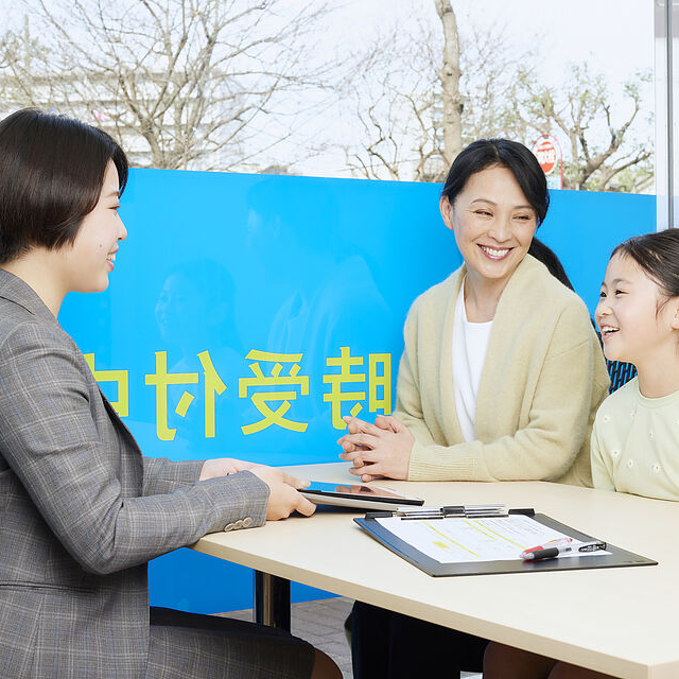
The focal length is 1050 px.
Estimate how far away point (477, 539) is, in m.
1.422
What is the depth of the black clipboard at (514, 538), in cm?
126.0
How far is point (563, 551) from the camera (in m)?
1.273
